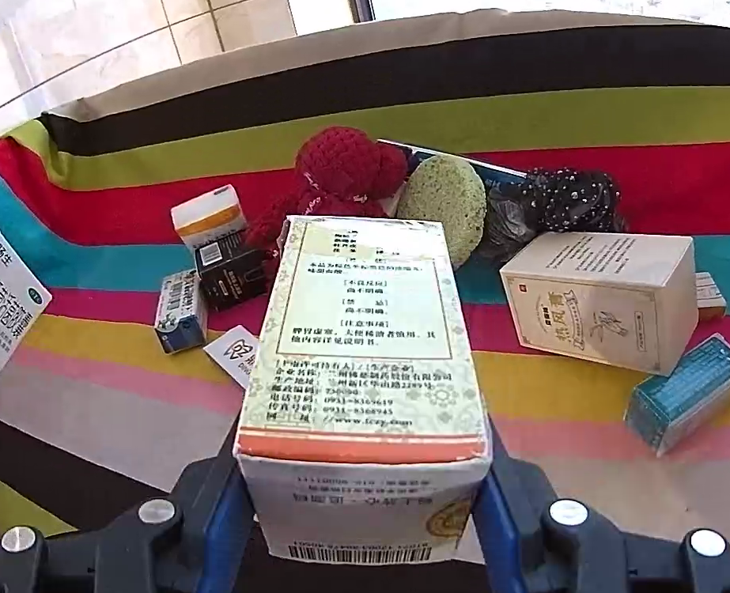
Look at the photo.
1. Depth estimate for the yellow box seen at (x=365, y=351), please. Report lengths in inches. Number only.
4.4
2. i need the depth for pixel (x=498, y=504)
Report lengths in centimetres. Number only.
8.4
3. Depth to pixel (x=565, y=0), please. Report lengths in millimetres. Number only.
607
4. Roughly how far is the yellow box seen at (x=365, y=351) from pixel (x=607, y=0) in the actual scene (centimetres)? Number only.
76.5
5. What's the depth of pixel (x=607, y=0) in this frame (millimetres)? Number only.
578
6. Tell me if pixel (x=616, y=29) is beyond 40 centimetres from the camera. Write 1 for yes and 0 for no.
0
